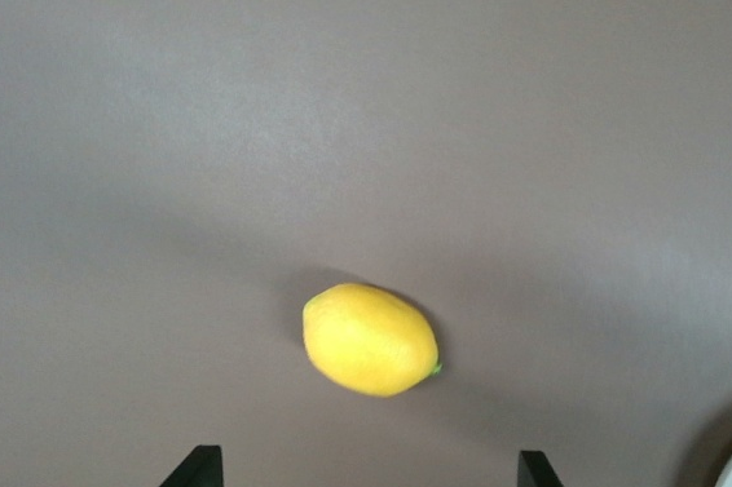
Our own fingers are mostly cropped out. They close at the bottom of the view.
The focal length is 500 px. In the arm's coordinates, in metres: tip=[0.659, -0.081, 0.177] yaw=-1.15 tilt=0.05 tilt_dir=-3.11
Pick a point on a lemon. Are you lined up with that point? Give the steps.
Lemon: at (367, 340)
Where the gripper would land: (389, 361)
Offset right in the picture ≈ -0.012 m
Offset up in the picture ≈ 0.013 m
Picture right, in the arm's axes = (cos(yaw), sin(yaw)) = (cos(-1.15), sin(-1.15)) = (0.408, -0.913)
Picture up, in the arm's axes = (-sin(yaw), cos(yaw)) = (0.913, 0.408)
Move = offset right · picture right + offset up · picture up = -0.012 · (0.408, -0.913) + 0.013 · (0.913, 0.408) = (0.007, 0.016) m
Goal = tip + move = (0.659, -0.081) + (0.007, 0.016) = (0.666, -0.065) m
Length of the move = √(0.007² + 0.016²) = 0.017 m
Lined up (within 0.02 m)? 0.017 < 0.02, so yes
